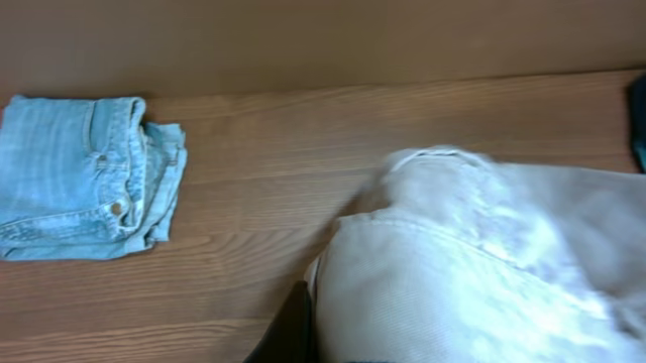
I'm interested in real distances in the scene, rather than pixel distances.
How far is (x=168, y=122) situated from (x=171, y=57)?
0.412ft

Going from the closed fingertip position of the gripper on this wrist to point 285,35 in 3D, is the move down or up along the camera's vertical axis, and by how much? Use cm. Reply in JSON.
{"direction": "up", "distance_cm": 23.6}

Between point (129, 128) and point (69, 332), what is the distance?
30.0 centimetres

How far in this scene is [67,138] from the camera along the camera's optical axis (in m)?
0.498

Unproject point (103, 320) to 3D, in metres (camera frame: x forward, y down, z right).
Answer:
(0.459, 0.196, -0.313)

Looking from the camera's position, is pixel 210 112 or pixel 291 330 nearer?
pixel 291 330

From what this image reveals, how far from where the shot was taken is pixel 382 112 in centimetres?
58.4

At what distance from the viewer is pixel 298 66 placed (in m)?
0.522

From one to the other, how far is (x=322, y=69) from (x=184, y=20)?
0.711 feet

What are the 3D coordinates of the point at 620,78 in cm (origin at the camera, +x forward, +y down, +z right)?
(62.5, -20.1, 56.9)

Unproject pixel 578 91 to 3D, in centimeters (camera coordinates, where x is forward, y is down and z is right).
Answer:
(61.3, -17.2, 48.1)

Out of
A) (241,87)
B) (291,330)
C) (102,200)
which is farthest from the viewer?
(241,87)

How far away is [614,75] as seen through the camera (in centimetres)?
62.8

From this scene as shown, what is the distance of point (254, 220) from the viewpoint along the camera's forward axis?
0.514 m

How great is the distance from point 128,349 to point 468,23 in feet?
2.167

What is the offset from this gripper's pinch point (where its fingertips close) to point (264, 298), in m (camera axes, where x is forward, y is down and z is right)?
(0.382, 0.136, -0.086)

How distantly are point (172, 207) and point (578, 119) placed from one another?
72.4 centimetres

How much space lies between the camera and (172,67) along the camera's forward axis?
49.4 cm

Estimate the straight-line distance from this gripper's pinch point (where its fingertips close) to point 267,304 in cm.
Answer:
41.4

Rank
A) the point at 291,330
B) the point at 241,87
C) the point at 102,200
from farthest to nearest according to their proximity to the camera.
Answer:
the point at 241,87 > the point at 102,200 > the point at 291,330

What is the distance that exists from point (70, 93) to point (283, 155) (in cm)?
36.8

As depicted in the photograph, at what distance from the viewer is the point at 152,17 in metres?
0.398

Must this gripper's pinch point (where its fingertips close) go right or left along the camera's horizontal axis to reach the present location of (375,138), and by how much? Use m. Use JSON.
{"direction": "right", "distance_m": 0.089}

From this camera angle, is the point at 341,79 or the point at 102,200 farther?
the point at 341,79

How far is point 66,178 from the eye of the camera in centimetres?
48.1

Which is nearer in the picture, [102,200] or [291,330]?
[291,330]

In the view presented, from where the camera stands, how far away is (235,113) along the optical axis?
57.3cm
